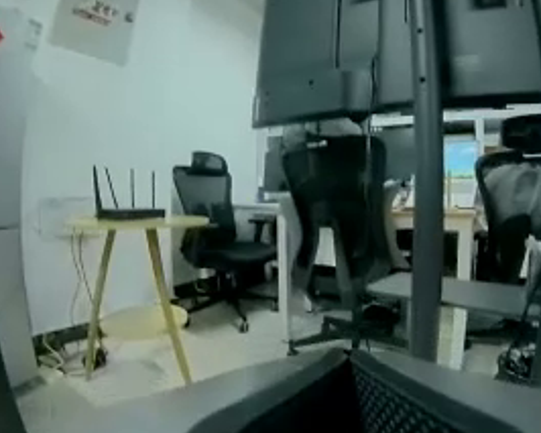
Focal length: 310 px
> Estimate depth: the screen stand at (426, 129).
The depth is 0.42 m.
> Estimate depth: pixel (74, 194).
The depth is 1.55 m.
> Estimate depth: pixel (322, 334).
The depth is 1.43 m.
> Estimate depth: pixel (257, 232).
The depth is 2.33 m.
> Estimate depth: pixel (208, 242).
The depth is 2.04 m.
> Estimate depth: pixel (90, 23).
The depth is 1.48 m.
